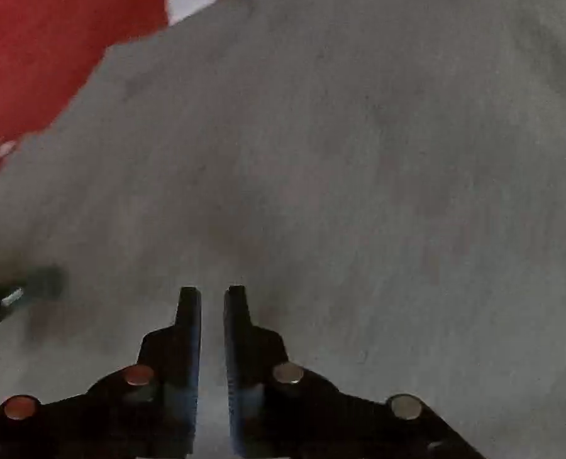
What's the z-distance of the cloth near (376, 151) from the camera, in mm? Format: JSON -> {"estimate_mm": 158}
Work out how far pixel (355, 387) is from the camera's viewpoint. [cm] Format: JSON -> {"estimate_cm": 14.4}
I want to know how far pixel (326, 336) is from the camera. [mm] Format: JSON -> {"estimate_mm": 149}
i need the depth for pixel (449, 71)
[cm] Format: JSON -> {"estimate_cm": 15.8}
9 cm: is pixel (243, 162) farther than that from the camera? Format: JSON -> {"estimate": true}
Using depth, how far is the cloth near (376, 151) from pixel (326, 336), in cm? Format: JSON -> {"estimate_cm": 7.8}
